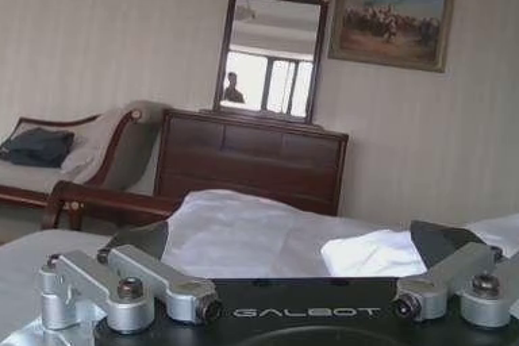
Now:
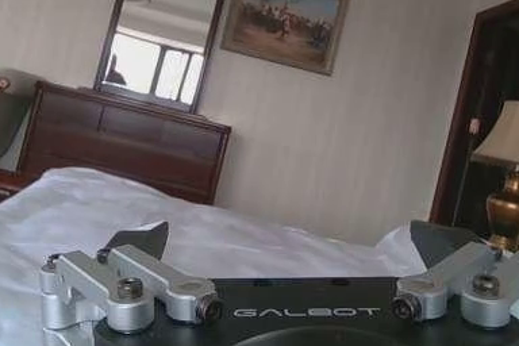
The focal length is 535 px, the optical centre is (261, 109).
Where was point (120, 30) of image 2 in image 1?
[233, 48]
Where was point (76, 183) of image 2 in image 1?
[218, 205]
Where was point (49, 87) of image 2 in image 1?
[174, 113]
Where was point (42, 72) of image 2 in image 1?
[167, 99]
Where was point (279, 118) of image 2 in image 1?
[394, 120]
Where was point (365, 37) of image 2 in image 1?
[477, 28]
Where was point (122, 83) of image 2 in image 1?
[241, 101]
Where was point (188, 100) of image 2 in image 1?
[302, 112]
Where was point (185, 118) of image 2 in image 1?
[302, 129]
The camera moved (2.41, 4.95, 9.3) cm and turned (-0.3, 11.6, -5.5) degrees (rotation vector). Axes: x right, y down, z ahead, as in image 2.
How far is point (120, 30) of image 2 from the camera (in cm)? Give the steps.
In image 1: (233, 48)
Lens distortion: small
With the camera's turn undone = (233, 48) rotated by (0.3, -11.6, 5.5) degrees = (128, 35)
Shift in x = 128 - 120 = 8 px, too small to triangulate
Estimated depth: about 355.9 cm
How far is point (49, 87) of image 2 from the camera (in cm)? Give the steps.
In image 1: (174, 113)
Lens distortion: small
With the camera's turn undone = (174, 113) rotated by (0.3, -11.6, 5.5) degrees = (58, 96)
Shift in x = 58 - 49 = 9 px, too small to triangulate
Estimated depth: about 308.2 cm
